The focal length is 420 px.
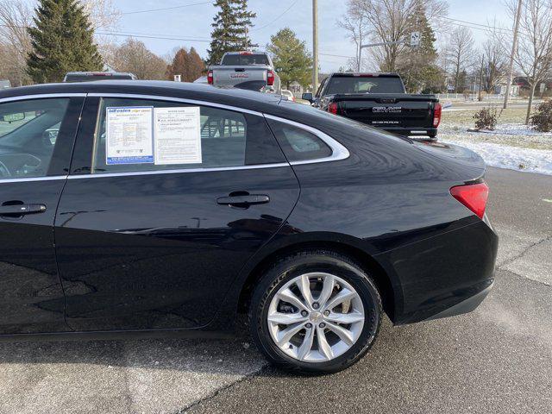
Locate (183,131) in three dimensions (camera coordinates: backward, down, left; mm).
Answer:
(-2395, -428, 526)

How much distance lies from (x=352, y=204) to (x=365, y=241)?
8.2 inches

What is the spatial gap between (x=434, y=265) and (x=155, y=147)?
171 centimetres

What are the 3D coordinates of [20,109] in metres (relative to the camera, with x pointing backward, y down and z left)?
(-2.45, -0.56, 1.48)

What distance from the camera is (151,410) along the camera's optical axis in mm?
2232

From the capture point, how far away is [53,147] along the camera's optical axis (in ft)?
7.79

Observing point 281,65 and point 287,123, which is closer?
point 287,123

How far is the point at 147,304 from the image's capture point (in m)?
2.35

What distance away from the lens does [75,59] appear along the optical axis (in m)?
33.3

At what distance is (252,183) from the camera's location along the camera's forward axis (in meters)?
2.29

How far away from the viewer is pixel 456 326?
3006mm

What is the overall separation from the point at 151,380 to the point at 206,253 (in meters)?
0.86

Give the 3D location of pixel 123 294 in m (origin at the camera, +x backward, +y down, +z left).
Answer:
(-2.33, 0.48, 0.84)

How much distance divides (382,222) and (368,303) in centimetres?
46

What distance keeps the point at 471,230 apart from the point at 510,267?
1.93m

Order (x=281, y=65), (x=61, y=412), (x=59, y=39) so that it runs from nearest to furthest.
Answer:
(x=61, y=412) → (x=59, y=39) → (x=281, y=65)

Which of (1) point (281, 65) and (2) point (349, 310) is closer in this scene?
(2) point (349, 310)

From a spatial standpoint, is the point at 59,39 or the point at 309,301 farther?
the point at 59,39

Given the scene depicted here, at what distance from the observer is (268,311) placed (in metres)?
2.34

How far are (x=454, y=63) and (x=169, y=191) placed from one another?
67250mm

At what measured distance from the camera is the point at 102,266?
2.27 meters

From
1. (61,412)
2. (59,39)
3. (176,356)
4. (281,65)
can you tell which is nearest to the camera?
(61,412)

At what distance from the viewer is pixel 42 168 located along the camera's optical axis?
2.33 metres
